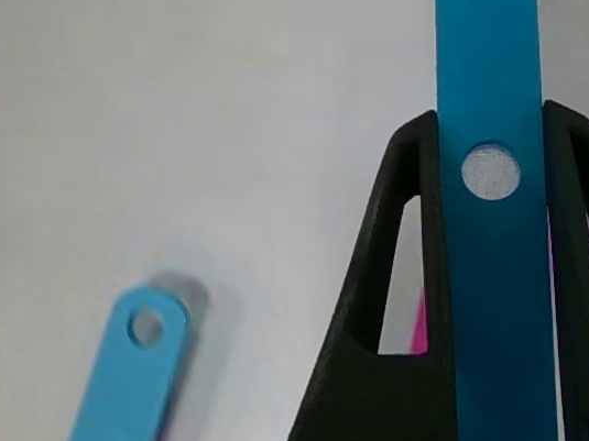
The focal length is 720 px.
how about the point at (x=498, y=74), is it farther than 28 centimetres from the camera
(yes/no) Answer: no
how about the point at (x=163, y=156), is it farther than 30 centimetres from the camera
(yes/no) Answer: no
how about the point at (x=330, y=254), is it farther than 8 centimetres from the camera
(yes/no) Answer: yes
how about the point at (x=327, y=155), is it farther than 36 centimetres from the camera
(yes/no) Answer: no
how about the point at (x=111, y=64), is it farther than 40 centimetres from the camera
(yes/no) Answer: no
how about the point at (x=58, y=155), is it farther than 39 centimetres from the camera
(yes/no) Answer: no
